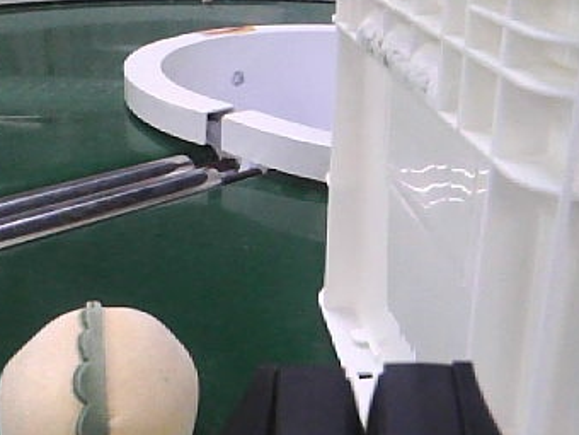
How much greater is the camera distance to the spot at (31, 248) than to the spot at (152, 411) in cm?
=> 24.7 cm
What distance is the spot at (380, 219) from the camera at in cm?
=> 42.9 cm
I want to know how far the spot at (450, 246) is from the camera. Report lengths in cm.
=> 31.0 cm
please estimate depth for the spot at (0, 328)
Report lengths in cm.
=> 47.7 cm
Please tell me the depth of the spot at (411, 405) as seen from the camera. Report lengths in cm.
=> 9.7 cm
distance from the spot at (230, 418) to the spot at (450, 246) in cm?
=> 22.3 cm
